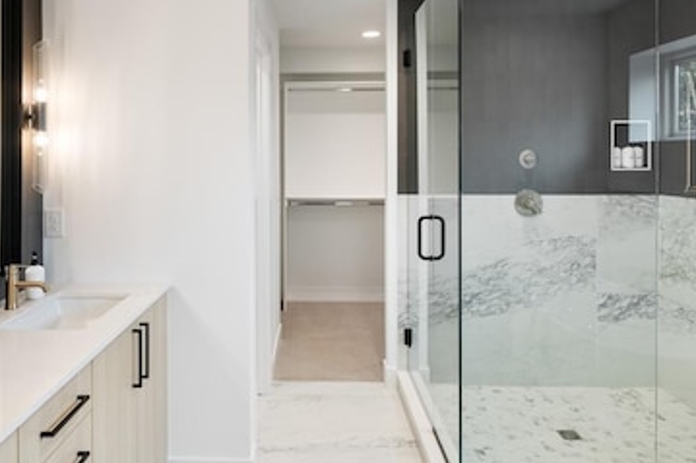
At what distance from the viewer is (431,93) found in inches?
134

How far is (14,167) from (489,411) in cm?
242

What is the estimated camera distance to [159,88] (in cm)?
252

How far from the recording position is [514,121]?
3006 millimetres

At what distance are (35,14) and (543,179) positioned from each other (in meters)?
2.54

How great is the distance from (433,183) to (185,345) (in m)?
1.61

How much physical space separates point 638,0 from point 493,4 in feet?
2.27

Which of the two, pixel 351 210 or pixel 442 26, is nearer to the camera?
pixel 442 26

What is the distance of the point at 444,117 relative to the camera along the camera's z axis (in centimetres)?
306

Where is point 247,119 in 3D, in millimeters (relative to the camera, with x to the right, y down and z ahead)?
(-454, -506, 2579)

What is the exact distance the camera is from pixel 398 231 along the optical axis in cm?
400

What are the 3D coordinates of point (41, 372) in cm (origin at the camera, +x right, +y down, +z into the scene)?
(-79, 36, 150)

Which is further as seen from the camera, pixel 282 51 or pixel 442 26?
pixel 282 51

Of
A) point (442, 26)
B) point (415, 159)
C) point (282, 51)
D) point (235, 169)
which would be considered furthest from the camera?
point (282, 51)

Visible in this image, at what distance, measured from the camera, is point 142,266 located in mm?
2611

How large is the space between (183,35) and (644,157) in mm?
2275

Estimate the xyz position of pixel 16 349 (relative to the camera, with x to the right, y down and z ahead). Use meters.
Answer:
(-0.97, 0.34, 1.70)

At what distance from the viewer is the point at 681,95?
293cm

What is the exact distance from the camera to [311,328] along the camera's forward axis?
205 inches

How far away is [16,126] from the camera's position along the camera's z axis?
89.6 inches

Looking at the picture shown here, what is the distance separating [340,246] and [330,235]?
6.1 inches

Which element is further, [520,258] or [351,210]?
[351,210]

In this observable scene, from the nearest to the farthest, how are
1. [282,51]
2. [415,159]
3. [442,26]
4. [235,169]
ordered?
1. [235,169]
2. [442,26]
3. [415,159]
4. [282,51]
